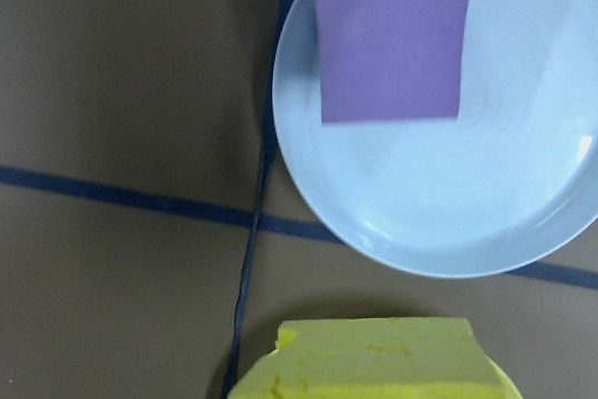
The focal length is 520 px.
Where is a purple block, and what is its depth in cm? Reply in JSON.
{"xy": [390, 34], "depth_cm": 19.7}
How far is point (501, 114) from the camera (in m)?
0.27
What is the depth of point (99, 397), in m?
0.32
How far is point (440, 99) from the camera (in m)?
0.21
